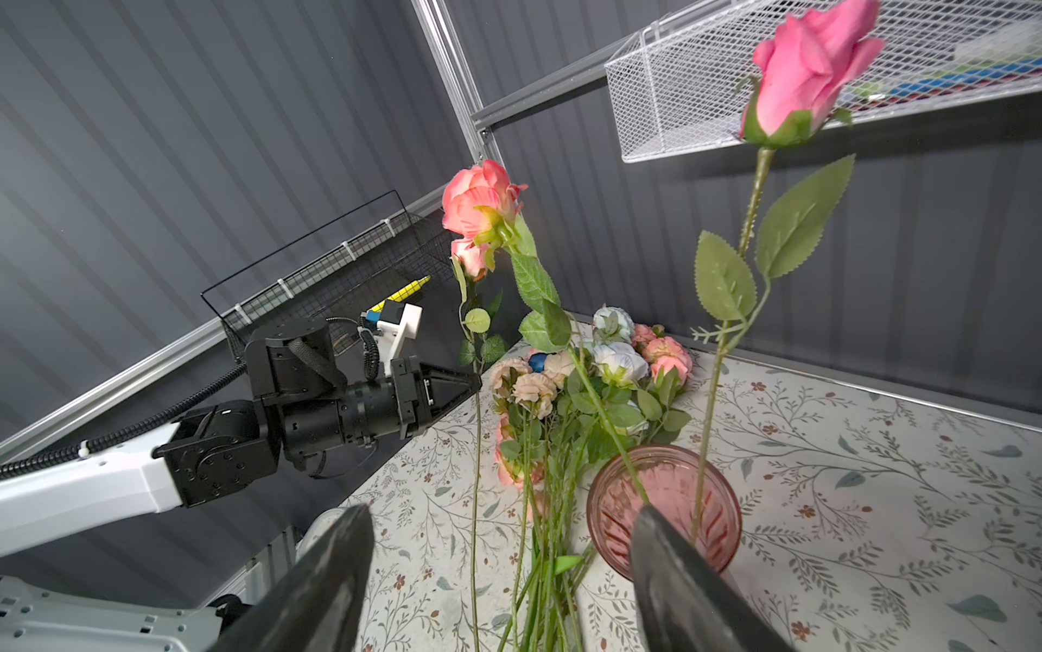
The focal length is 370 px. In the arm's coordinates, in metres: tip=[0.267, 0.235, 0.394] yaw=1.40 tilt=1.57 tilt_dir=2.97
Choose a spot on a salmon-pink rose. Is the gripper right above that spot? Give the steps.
Salmon-pink rose: pixel (815, 55)
Spot straight below the gripper: below the picture
Error right in the picture ≈ 0.176 m
Error up in the picture ≈ 0.133 m
Picture right, in the arm's axes = (cos(yaw), sin(yaw)) = (cos(1.40), sin(1.40)) = (0.170, 0.985)
Picture up, in the arm's axes = (-sin(yaw), cos(yaw)) = (-0.985, 0.170)
Move = error right × picture right + error up × picture up = 0.176 × (0.170, 0.985) + 0.133 × (-0.985, 0.170) = (-0.101, 0.196) m
Target = tip + move = (0.267, 0.235) + (-0.101, 0.196) = (0.166, 0.431) m
Distance to move = √((-0.101)² + 0.196²) = 0.220 m
Lined up (within 0.02 m)? 0.220 ≥ 0.02, so no
